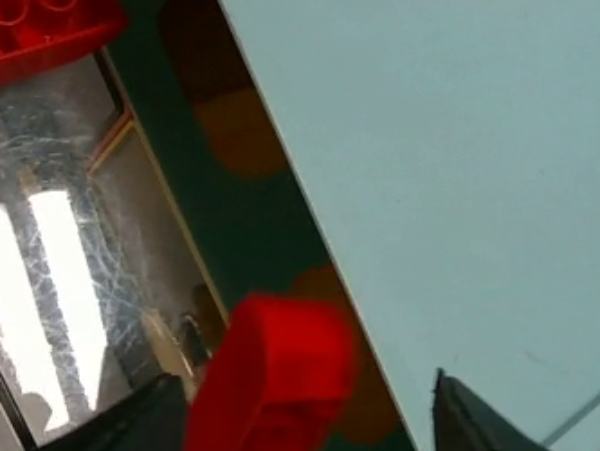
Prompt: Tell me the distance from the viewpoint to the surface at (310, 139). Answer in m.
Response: 0.189 m.

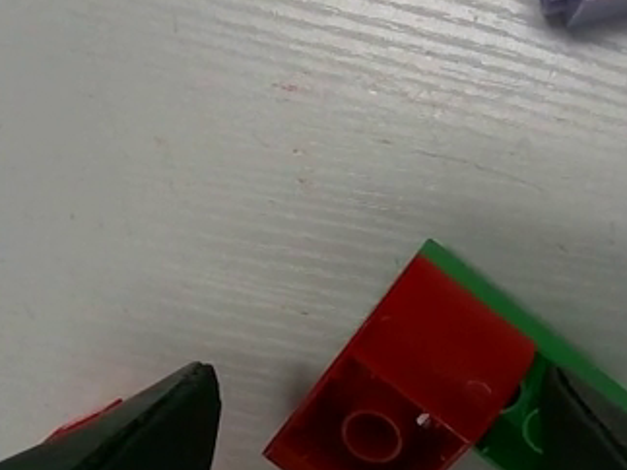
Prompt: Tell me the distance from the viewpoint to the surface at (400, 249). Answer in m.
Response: 0.178 m.

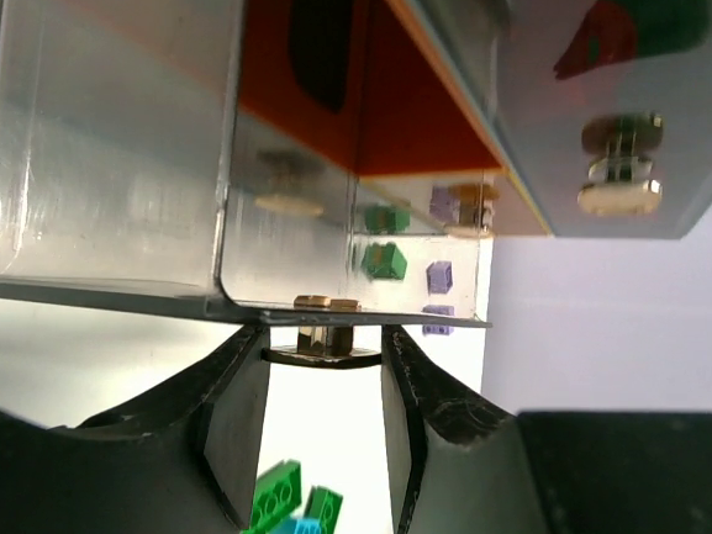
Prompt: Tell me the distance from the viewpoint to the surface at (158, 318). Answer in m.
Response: 0.236 m.

